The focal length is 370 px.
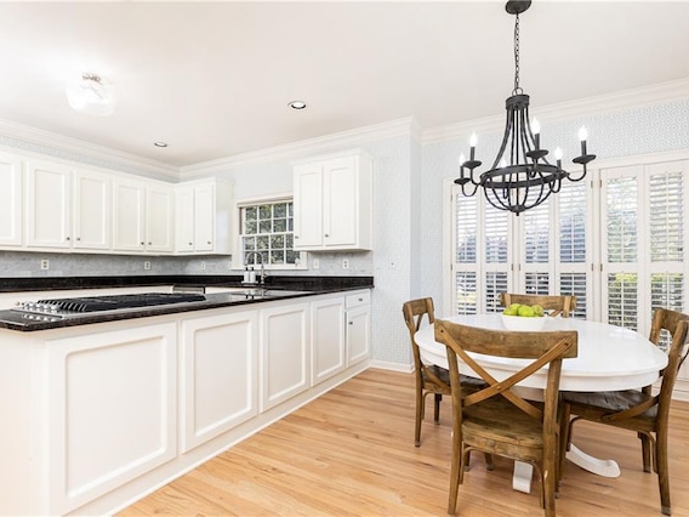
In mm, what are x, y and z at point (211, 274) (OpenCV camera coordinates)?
(-1944, 239, 5381)

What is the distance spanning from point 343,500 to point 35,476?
1.26 metres

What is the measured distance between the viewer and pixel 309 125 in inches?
155

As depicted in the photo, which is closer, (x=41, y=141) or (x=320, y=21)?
(x=320, y=21)

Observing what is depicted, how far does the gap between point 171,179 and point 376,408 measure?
457 cm

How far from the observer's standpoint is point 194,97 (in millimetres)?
3280

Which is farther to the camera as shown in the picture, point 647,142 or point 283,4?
point 647,142

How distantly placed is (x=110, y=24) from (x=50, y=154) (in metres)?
2.71

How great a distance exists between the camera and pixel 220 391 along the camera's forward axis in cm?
215

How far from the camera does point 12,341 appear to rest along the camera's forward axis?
142 centimetres

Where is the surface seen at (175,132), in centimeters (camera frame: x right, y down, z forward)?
(-190, -141, 413)

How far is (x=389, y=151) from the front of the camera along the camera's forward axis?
3.98 meters

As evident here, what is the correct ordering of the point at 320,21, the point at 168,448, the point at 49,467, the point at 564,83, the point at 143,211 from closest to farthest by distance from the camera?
the point at 49,467, the point at 168,448, the point at 320,21, the point at 564,83, the point at 143,211

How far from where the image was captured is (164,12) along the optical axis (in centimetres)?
218

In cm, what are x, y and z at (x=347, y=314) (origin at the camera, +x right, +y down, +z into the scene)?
(3, 55, 358)

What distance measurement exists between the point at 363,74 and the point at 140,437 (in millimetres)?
2793

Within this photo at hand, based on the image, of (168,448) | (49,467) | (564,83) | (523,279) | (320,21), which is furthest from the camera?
(523,279)

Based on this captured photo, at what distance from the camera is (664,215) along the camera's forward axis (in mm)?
3120

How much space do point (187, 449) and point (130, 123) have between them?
3365 millimetres

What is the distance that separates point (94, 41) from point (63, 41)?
0.63 ft

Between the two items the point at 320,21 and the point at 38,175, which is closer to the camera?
the point at 320,21

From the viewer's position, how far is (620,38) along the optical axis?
246cm

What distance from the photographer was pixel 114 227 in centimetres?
442
